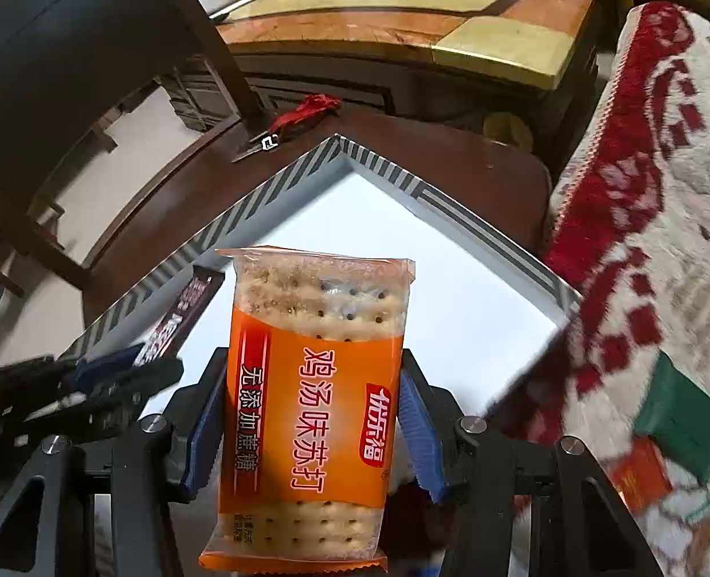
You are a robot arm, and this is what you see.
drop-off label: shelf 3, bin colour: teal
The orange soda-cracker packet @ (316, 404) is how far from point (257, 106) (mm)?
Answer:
430 millimetres
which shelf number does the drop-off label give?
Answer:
shelf 3
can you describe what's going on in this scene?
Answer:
a black gripper is holding up a packaged snack in front of a shallow white box with striped sides. the box is sitting on a dark wooden chair, and there's a red and cream patterned fabric off to the right. another dark gripper is reaching in from the left with a small dark packet by it.
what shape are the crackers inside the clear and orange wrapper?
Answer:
rectangular, with small holes
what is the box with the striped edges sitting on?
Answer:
it's sitting on the seat of a dark wooden chair.
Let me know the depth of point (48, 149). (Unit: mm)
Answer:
251 millimetres
